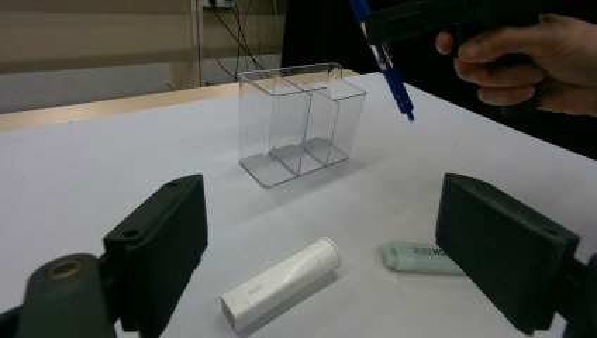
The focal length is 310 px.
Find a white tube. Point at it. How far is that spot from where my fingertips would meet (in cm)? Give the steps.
Where the fingertips would meet: pixel (324, 189), depth ≈ 11.4 cm
White tube: pixel (249, 300), depth ≈ 19.1 cm
Forward = object depth − fingertip depth = 19.1 − 11.4 = 7.7 cm
Right of the fingertips ≈ -4.0 cm
Down from the fingertips ≈ 7.5 cm
Total distance = √(forward² + right² + down²) = √(7.7² + (-4.0)² + 7.5²) = 11.5 cm
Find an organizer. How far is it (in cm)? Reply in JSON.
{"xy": [302, 104], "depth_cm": 27.9}
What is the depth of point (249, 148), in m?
0.315
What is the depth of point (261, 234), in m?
0.263
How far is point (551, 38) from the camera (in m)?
0.204
